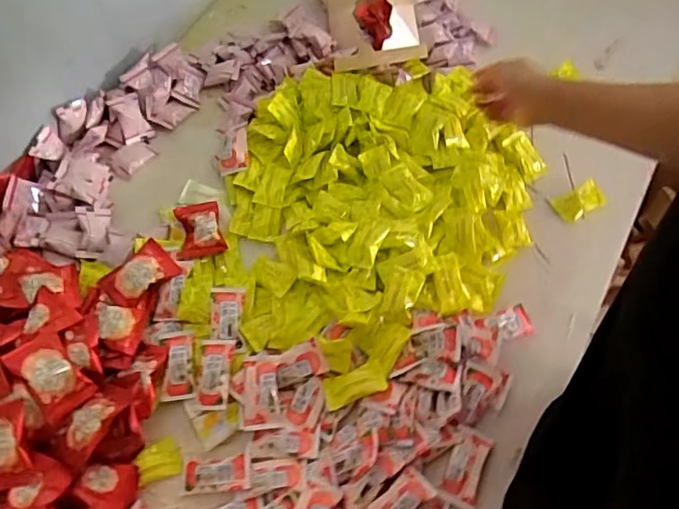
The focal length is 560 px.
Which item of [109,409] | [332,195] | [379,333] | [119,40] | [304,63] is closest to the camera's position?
[109,409]

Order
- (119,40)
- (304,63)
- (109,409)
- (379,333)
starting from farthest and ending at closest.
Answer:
(119,40)
(304,63)
(379,333)
(109,409)

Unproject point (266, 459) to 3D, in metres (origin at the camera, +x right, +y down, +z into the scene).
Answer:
(-0.074, 0.208, 0.567)

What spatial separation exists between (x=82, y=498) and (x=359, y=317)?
12.77 inches

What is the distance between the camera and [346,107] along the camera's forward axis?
730mm

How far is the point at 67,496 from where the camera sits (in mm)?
546

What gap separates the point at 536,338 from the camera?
62.9 cm

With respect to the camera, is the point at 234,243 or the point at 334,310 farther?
the point at 234,243

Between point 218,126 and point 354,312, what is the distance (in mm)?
344

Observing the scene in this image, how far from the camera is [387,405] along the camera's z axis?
57.6 cm

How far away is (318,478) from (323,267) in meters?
0.223

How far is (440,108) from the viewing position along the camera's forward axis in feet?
2.416

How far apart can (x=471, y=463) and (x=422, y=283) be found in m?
0.193

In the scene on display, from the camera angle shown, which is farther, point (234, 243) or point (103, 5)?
point (103, 5)

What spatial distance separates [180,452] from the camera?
0.583 m

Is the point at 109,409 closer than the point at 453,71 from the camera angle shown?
Yes

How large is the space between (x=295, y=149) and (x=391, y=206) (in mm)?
150

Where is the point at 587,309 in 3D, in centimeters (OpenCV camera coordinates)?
(28.6, 6.4, 64.6)

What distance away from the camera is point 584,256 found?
0.674 m

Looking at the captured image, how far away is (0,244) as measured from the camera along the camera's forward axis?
26.00 inches

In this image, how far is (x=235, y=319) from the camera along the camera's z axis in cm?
62.4

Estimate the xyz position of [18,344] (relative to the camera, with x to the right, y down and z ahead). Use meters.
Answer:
(-0.324, 0.091, 0.563)

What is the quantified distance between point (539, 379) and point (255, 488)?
0.319 metres
